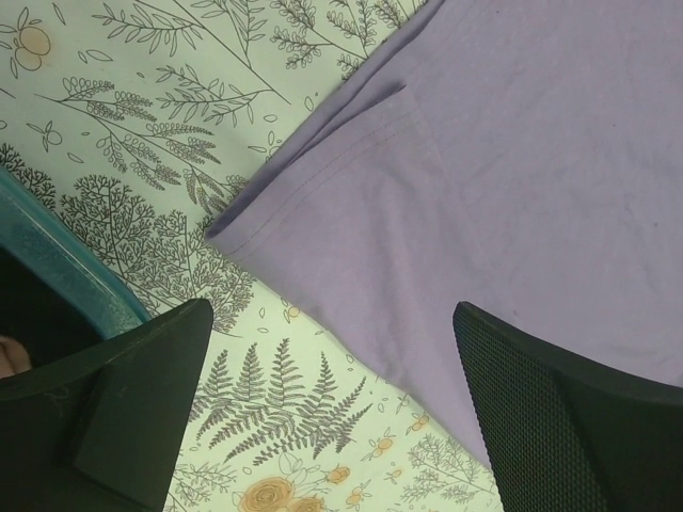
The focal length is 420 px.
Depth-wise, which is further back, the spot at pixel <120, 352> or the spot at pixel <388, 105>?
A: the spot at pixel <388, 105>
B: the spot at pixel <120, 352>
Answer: A: the spot at pixel <388, 105>
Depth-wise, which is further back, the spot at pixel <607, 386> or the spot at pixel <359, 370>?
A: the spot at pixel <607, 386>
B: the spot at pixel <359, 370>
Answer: B: the spot at pixel <359, 370>
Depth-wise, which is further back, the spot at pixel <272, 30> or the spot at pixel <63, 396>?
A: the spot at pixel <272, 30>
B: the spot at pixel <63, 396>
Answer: A: the spot at pixel <272, 30>
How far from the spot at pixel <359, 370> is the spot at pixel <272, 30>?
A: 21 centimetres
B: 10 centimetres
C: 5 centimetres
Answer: A: 21 centimetres
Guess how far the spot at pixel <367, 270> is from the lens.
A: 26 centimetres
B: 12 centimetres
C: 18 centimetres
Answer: A: 26 centimetres
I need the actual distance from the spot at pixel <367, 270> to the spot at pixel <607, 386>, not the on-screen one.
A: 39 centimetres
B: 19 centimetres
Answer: B: 19 centimetres
